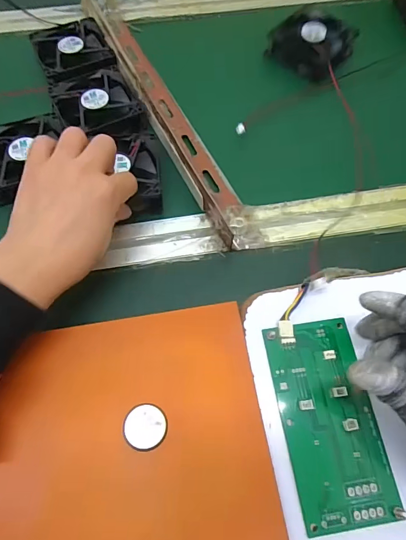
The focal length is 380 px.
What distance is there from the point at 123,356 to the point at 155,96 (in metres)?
0.288

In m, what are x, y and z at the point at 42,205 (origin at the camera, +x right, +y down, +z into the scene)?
(-0.111, -0.045, 0.265)

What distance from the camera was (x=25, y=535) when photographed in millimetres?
241

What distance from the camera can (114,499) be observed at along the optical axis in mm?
260

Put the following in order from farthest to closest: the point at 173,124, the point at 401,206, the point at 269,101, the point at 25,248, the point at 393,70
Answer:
the point at 269,101, the point at 393,70, the point at 173,124, the point at 401,206, the point at 25,248

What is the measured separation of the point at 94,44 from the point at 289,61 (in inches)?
9.08

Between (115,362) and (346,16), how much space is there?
518 millimetres

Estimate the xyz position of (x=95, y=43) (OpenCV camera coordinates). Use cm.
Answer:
(-12.7, -26.8, 45.0)

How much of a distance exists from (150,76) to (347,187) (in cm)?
31.0

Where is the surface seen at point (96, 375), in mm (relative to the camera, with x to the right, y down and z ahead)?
(-79, 78, 283)

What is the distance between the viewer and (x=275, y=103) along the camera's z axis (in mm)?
546

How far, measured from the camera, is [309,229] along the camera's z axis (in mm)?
352

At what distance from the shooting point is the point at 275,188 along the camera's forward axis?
575mm

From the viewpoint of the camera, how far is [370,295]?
245mm

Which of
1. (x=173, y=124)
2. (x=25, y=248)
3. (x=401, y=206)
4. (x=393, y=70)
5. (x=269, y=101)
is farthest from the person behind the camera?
(x=269, y=101)

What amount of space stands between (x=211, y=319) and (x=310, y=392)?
0.091 meters

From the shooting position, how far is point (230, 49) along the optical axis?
51.5 centimetres

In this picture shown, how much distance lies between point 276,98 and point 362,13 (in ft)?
0.473

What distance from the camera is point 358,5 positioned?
49.5cm

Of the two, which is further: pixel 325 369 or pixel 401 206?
pixel 401 206

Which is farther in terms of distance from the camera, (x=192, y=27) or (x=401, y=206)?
(x=192, y=27)

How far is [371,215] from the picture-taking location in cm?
36.3

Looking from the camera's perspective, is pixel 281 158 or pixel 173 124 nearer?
pixel 173 124
